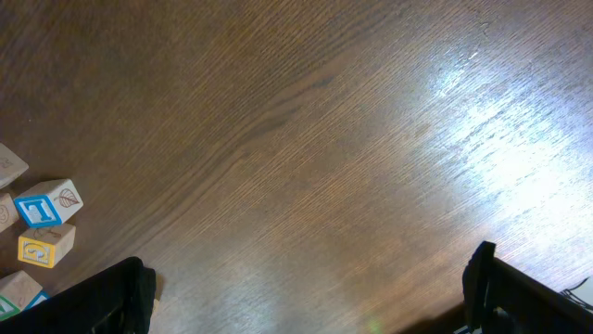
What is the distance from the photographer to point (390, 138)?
269 millimetres

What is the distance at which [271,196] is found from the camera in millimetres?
290

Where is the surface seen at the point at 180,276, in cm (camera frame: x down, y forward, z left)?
(12.1, 33.0, 12.5)

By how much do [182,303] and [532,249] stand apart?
0.399m

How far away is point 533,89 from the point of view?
254mm

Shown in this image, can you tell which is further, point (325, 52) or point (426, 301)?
point (426, 301)

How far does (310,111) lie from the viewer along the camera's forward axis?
10.08 inches

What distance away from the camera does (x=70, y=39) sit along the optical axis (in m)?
0.227

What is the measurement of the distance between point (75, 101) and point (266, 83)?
0.522ft

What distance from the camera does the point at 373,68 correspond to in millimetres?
242

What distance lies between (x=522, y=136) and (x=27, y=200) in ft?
1.433

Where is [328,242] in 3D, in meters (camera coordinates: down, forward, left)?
(0.080, 0.316, -0.036)

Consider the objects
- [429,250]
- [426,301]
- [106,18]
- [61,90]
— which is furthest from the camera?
[426,301]

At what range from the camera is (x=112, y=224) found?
0.981 feet

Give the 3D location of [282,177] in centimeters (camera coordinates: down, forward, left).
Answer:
(1.1, 28.2, 1.1)

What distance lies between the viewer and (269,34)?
230 mm

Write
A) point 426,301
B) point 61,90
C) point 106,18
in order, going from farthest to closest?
point 426,301
point 61,90
point 106,18

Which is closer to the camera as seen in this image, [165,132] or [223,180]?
[165,132]

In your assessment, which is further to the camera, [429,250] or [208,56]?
[429,250]

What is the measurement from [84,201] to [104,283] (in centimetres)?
26.5

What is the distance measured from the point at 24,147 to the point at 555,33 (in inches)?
17.86

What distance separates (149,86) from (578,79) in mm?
358

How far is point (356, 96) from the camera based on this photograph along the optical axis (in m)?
0.252
